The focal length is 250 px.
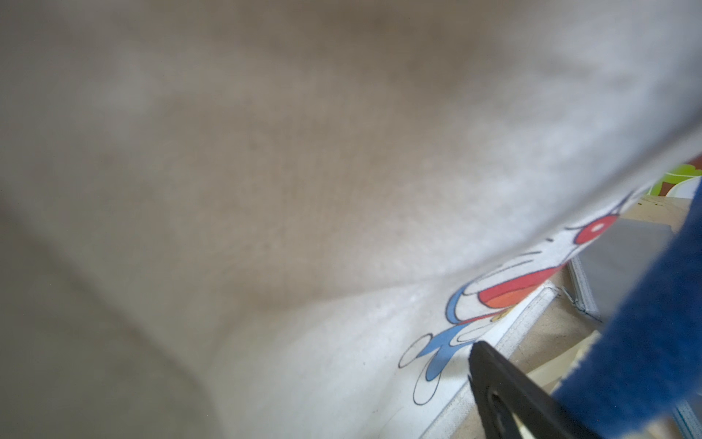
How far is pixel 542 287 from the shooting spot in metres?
0.263

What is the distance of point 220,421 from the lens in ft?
0.237

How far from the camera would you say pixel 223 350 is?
2.75 inches

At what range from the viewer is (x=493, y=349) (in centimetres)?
8.9

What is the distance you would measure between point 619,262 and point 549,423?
0.371 meters

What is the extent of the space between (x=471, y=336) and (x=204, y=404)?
136mm

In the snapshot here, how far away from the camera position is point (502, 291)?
0.386 ft

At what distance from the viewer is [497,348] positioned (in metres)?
0.205

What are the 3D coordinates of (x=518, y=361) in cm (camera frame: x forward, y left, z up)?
(20.6, -14.1, -11.3)

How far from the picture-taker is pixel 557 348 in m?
0.216

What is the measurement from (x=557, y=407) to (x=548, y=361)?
0.193 m

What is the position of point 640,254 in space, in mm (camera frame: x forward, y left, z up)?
(315, -373, -45)

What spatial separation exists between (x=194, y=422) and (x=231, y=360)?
20 mm

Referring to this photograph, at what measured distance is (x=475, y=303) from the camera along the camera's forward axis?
0.374 feet

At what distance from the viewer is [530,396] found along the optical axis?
0.221 ft

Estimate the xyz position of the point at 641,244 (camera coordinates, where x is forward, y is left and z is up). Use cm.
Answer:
(33.2, -39.5, -3.5)

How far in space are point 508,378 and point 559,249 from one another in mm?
65
